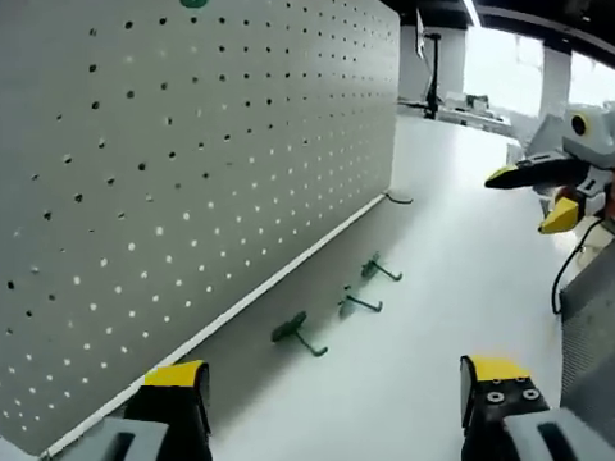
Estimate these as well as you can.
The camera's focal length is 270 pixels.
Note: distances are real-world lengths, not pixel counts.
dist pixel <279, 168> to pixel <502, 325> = 12 inches
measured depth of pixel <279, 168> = 11 inches
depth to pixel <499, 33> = 124 inches
